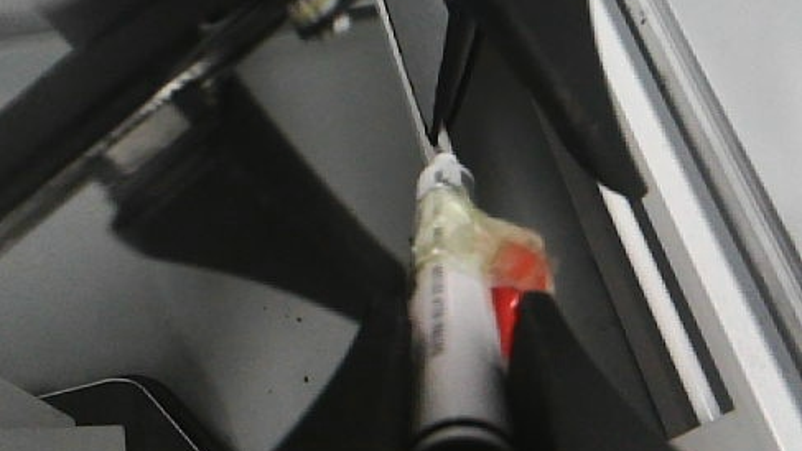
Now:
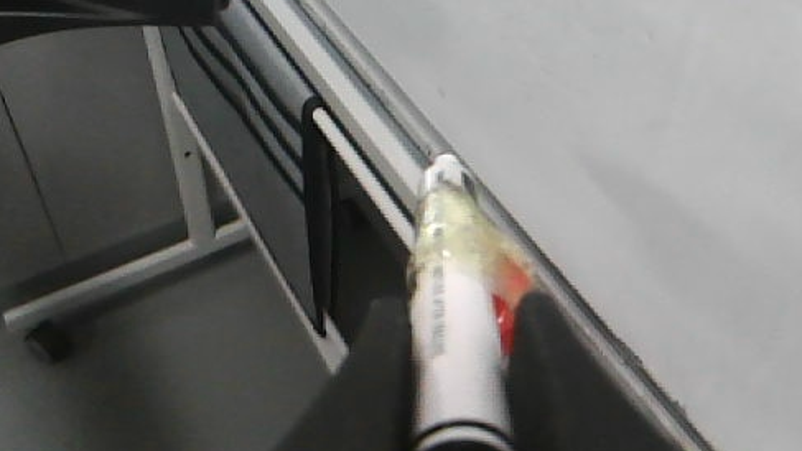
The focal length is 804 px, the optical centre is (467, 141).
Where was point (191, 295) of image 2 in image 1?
[305, 52]
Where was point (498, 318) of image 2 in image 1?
moved
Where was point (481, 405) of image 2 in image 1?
moved
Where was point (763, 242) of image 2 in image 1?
out of view
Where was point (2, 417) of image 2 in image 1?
hidden
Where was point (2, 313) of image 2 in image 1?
hidden
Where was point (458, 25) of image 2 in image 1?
out of view
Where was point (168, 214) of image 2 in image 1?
out of view
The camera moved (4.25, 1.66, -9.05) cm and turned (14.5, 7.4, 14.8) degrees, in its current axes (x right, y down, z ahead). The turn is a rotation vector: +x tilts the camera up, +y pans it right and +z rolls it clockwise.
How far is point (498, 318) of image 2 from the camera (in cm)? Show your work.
In image 1: it moved, so can't triangulate
Depth by eye: about 11.1 cm
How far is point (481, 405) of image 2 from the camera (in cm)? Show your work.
In image 1: it moved, so can't triangulate
Depth by eye: about 8.8 cm
